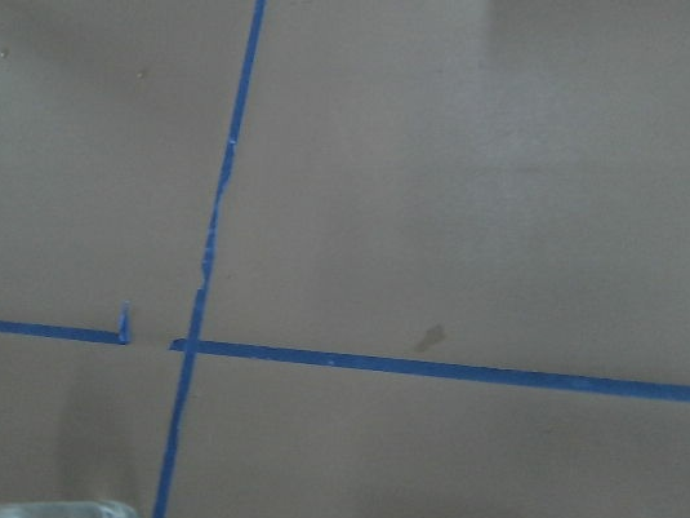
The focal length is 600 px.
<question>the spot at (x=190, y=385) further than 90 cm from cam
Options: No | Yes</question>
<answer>No</answer>
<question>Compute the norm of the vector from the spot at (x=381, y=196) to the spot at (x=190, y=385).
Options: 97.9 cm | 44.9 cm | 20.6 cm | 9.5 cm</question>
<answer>20.6 cm</answer>
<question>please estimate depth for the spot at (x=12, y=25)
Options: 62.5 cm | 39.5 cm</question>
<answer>62.5 cm</answer>
